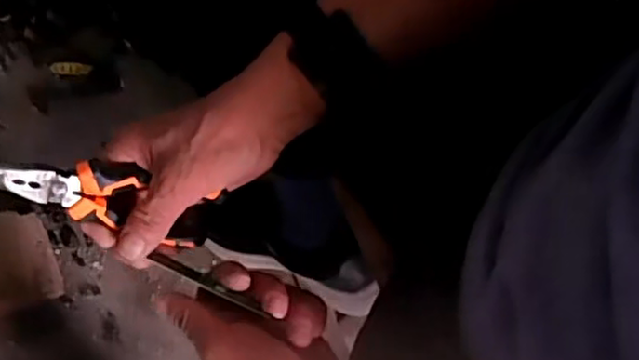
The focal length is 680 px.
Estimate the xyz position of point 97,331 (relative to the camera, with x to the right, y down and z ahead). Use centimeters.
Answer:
(-25.8, 17.5, 75.0)

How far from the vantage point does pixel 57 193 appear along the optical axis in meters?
0.37

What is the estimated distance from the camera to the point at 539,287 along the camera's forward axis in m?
0.34

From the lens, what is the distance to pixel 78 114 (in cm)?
81.8

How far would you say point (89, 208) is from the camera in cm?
38.2

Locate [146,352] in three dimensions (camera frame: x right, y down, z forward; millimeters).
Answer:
(-200, 199, 756)

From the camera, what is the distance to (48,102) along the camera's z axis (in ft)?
2.68

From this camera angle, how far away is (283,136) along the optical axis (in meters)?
0.41

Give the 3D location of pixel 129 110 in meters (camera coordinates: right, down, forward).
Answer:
(-0.233, -0.086, 0.824)

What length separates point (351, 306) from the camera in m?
0.72

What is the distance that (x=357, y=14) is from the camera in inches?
15.33

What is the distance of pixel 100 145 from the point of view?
2.623ft
